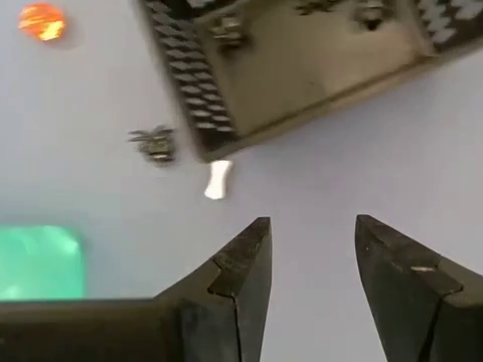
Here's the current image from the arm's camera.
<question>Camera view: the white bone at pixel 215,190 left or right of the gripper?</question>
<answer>To grasp the white bone at pixel 215,190, the jaws have to slide left.</answer>
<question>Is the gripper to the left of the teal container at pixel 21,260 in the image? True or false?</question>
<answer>False</answer>
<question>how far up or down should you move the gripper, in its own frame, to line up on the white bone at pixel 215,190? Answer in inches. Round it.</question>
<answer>The up/down offset of the white bone at pixel 215,190 from the tool axis, in the gripper's own frame, is 1 in down.</answer>
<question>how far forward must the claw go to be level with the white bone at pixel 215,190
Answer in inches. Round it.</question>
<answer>Only counting the approach direction, the white bone at pixel 215,190 is forward of the fingertip plane by 4 in.</answer>
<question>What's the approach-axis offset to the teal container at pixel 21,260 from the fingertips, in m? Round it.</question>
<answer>Only counting the approach direction, the teal container at pixel 21,260 is forward of the fingertip plane by 0.10 m.</answer>
